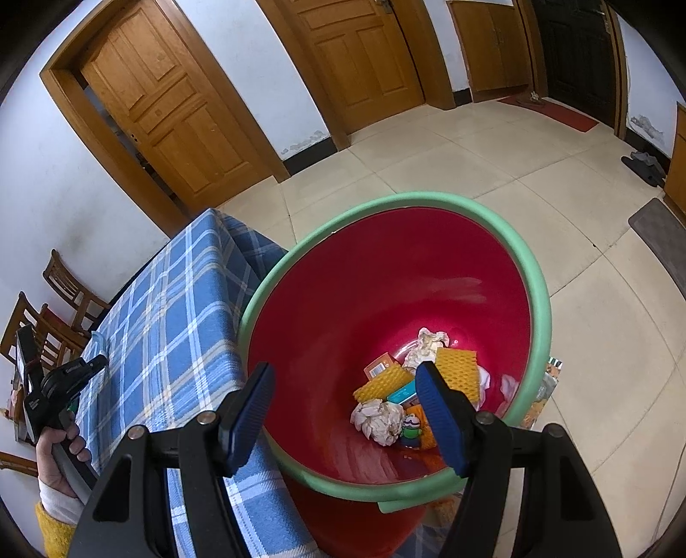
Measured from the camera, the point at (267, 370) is 10.8 centimeters away.
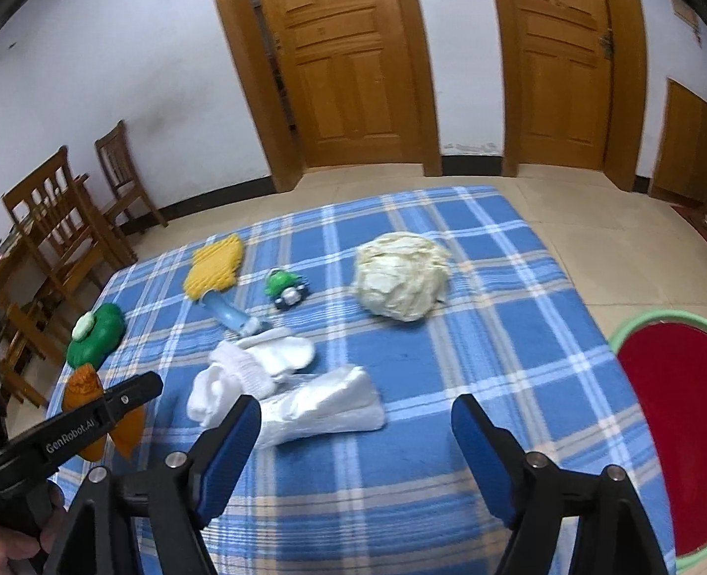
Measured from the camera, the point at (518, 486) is 5.7 centimeters away.
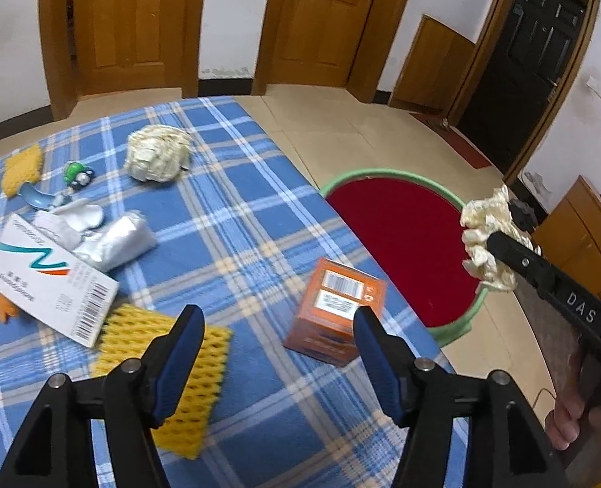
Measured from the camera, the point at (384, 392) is 7.7 centimeters away.
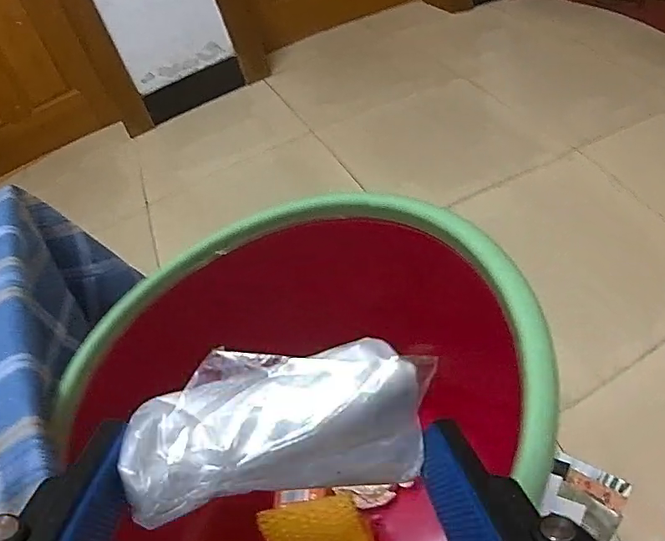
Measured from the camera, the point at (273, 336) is 33.7 centimeters away.
